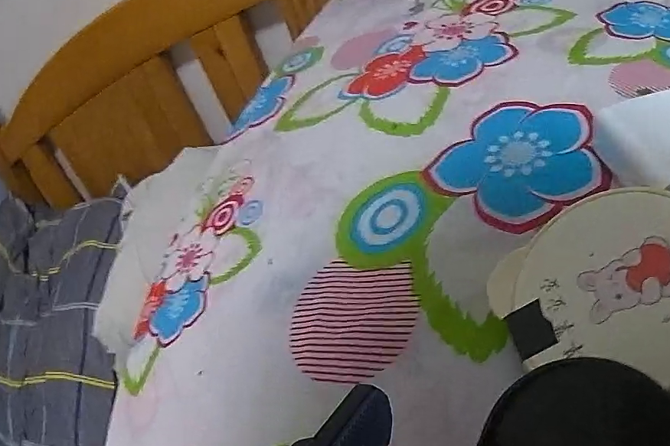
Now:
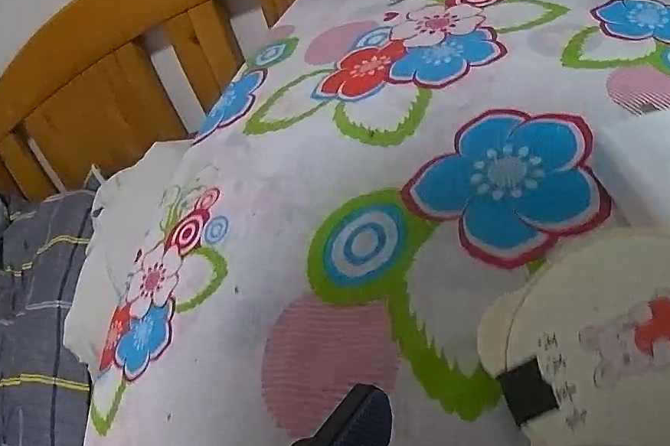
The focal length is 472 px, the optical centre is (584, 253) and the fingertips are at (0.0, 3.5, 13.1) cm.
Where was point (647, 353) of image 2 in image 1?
[637, 292]
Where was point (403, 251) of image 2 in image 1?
[423, 222]
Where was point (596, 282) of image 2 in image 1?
[592, 233]
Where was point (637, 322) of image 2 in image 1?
[628, 265]
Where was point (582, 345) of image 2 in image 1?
[579, 286]
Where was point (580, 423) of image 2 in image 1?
[576, 354]
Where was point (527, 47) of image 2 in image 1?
[538, 48]
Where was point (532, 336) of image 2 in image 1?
[536, 282]
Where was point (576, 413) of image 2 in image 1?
[574, 346]
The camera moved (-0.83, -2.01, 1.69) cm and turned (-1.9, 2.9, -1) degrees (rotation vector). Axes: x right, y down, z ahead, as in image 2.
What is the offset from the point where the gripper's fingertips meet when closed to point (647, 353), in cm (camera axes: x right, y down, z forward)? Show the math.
Same point in image 1: (637, 292)
Lens distortion: small
Without the rotation = (637, 292) rotated by (1.9, -2.9, 1) degrees = (612, 277)
Parallax in y = 277 − 353 = -76 px
Pixels from centre = 277 − 253 = 24 px
Depth = (focal length × move down − pixels from centre × move ahead) ÷ parallax = (472 × (-2.01) − 24 × 1.69) ÷ (-76) = (-948.72 − 40.56) ÷ (-76) = -989.28 ÷ (-76) = 13.0 cm
Right of the camera = (x − centre x) × depth ÷ focal length = (647 − 584) × 13.0 ÷ 472 = 1.7 cm
Down from the camera = (y − centre y) × depth ÷ focal length = (353 − 253) × 13.0 ÷ 472 = 2.8 cm
Offset = (right, down, depth) − fingertips = (1.7, 2.8, 13.0) − (0.0, 3.5, 13.1) = (1.7, -0.7, -0.1) cm
Between the fingers? yes
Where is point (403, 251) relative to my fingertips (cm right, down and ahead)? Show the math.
Same point in image 1: (423, 222)
Lens distortion: small
Without the rotation = (423, 222) rotated by (1.9, -2.9, 1) degrees = (396, 202)
Parallax in y = 202 − 251 = -49 px
Pixels from centre = 202 − 253 = -51 px
Depth = (focal length × move down − pixels from centre × move ahead) ÷ parallax = (472 × (-2.01) − (-51) × 1.69) ÷ (-49) = (-948.72 − (-86.19)) ÷ (-49) = -862.53 ÷ (-49) = 17.6 cm
Right of the camera ≈ -7.1 cm
Down from the camera ≈ -0.1 cm
Offset = (right, down, depth) − fingertips = (-7.1, -0.1, 17.6) − (0.0, 3.5, 13.1) = (-7.1, -3.6, 4.5) cm
Between the fingers? no
